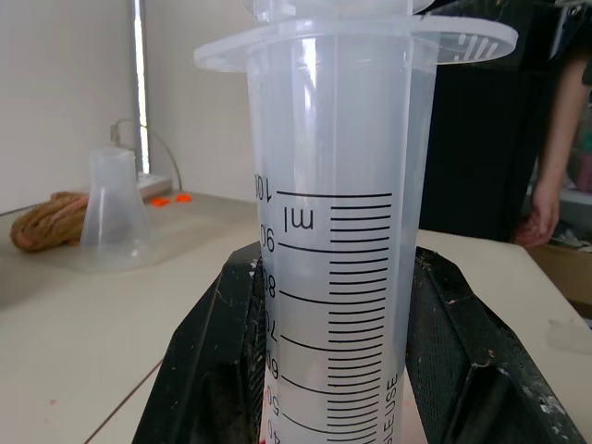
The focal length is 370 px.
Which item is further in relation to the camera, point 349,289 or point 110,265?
point 110,265

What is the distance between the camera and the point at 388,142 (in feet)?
0.218

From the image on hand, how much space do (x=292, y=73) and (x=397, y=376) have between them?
70 mm

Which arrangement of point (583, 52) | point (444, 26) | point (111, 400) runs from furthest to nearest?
point (583, 52)
point (111, 400)
point (444, 26)

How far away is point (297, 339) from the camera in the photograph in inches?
3.08

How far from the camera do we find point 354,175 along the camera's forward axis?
67 millimetres

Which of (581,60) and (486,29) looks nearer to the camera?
(486,29)

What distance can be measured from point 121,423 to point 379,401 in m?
0.206

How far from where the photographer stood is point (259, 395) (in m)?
0.076

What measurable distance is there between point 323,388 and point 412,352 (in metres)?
0.021

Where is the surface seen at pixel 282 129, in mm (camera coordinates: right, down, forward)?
(-2, -17, 69)

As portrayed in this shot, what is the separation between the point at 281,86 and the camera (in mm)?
68

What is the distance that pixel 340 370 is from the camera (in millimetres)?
77

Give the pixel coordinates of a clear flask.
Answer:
(114, 210)

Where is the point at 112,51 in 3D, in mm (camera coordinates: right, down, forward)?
(-404, -383, 811)

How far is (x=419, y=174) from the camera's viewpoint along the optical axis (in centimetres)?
7.2

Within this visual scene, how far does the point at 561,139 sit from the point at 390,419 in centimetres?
99.4

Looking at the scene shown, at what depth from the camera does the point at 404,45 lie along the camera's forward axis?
64mm
